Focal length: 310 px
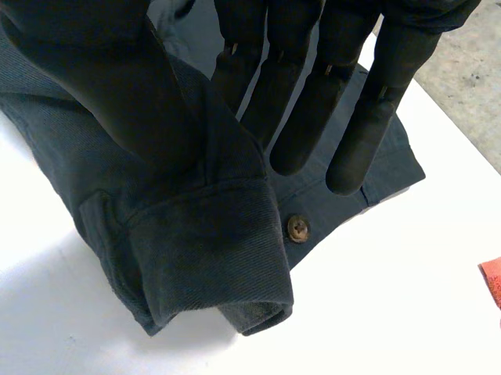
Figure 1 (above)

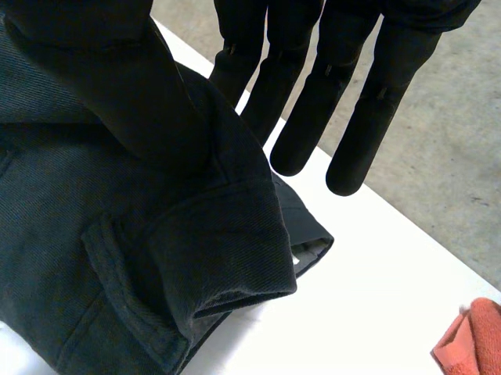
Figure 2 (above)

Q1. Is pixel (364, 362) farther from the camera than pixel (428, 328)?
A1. No

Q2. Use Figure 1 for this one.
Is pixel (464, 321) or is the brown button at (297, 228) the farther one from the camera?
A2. Pixel (464, 321)

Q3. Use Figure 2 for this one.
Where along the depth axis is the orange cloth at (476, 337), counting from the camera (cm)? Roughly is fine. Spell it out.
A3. Thirty-two centimetres

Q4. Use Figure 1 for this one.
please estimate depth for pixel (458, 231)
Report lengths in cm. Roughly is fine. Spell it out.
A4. Thirty-five centimetres

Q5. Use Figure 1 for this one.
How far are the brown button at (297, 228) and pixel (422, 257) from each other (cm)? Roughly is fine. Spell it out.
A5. Fifteen centimetres

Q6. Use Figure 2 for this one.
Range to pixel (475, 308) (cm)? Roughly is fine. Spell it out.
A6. Thirty-seven centimetres

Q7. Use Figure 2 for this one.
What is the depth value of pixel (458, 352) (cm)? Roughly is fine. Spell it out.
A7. Twenty-nine centimetres

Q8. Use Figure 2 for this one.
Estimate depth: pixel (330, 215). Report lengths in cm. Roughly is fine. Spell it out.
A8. Forty-four centimetres

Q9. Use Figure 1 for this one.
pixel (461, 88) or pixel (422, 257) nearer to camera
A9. Pixel (422, 257)

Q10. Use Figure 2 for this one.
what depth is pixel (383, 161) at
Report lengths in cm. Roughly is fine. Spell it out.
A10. Sixty-two centimetres

